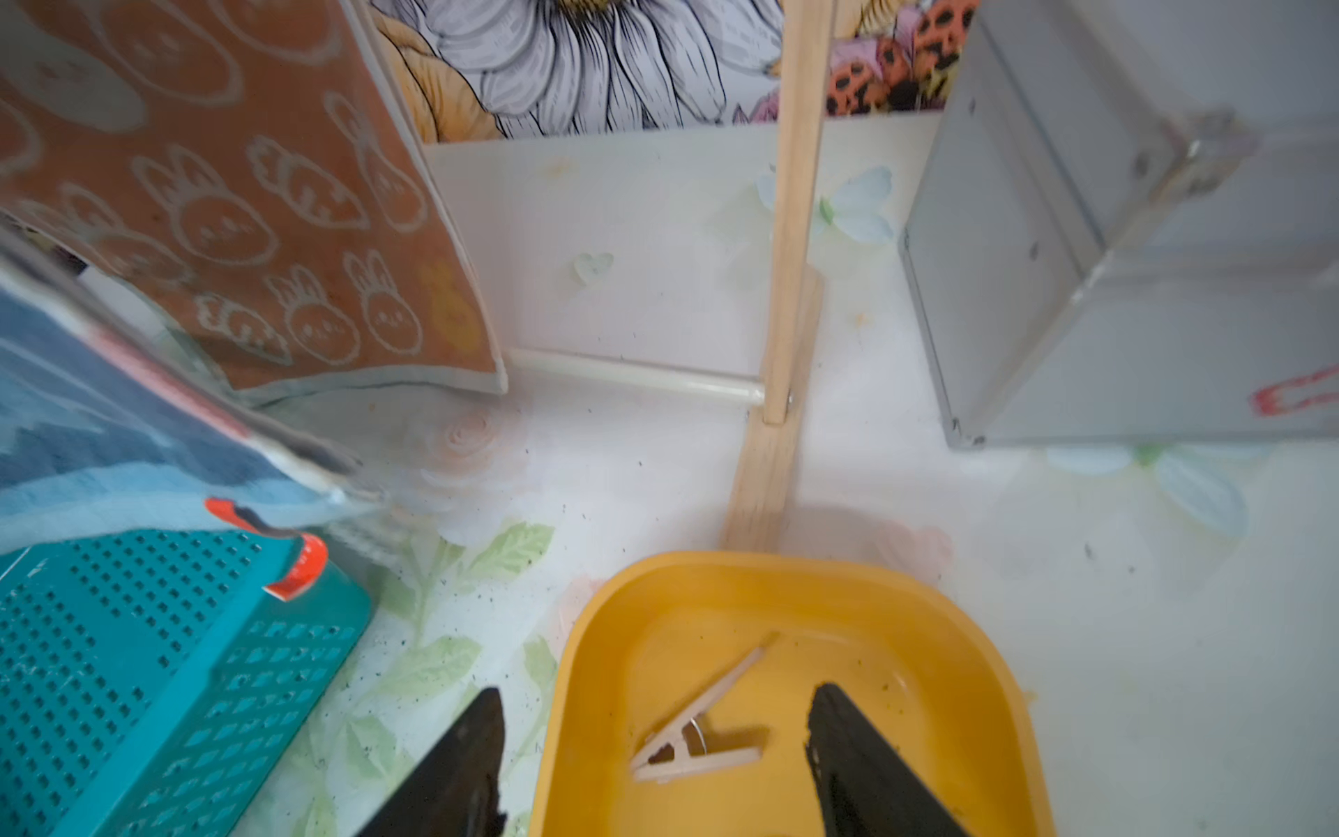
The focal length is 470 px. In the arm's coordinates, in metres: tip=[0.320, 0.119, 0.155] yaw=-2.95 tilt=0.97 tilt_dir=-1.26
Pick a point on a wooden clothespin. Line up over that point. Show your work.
Wooden clothespin: pixel (706, 702)
Where the gripper would land: (711, 709)
Offset right in the image ≈ -0.002 m
Offset up in the image ≈ 0.002 m
Image right, in the arm's axes = (cos(yaw), sin(yaw)) = (cos(-2.95), sin(-2.95)) = (-0.982, -0.190)
Image up, in the arm's axes = (-sin(yaw), cos(yaw)) = (0.190, -0.982)
Move = offset right × image right + offset up × image up = -0.002 × (-0.982, -0.190) + 0.002 × (0.190, -0.982) = (0.002, -0.002) m
Goal = tip + move = (0.320, 0.119) + (0.002, -0.002) = (0.322, 0.117) m
Length of the move = √(0.002² + (-0.002)²) = 0.003 m
Lined up already (within 0.02 m)? 0.003 < 0.02, so yes
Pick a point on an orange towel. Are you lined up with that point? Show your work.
Orange towel: pixel (217, 196)
Where the gripper would land: (711, 709)
Offset right in the image ≈ -0.252 m
Offset up in the image ≈ 0.232 m
Image right, in the arm's axes = (cos(yaw), sin(yaw)) = (cos(-2.95), sin(-2.95)) = (-0.982, -0.190)
Image up, in the arm's axes = (-sin(yaw), cos(yaw)) = (0.190, -0.982)
Move = offset right × image right + offset up × image up = -0.252 × (-0.982, -0.190) + 0.232 × (0.190, -0.982) = (0.292, -0.180) m
Goal = tip + move = (0.320, 0.119) + (0.292, -0.180) = (0.612, -0.061) m
Length of the move = √(0.292² + (-0.180)²) = 0.343 m
Lined up (within 0.02 m)? 0.343 ≥ 0.02, so no
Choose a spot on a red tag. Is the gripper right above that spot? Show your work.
Red tag: pixel (297, 569)
Where the gripper would land: (711, 709)
Offset right in the image ≈ -0.151 m
Offset up in the image ≈ 0.044 m
Image right, in the arm's axes = (cos(yaw), sin(yaw)) = (cos(-2.95), sin(-2.95)) = (-0.982, -0.190)
Image up, in the arm's axes = (-sin(yaw), cos(yaw)) = (0.190, -0.982)
Move = offset right × image right + offset up × image up = -0.151 × (-0.982, -0.190) + 0.044 × (0.190, -0.982) = (0.157, -0.015) m
Goal = tip + move = (0.320, 0.119) + (0.157, -0.015) = (0.477, 0.104) m
Length of the move = √(0.157² + (-0.015)²) = 0.158 m
Lined up (within 0.02 m)? 0.158 ≥ 0.02, so no
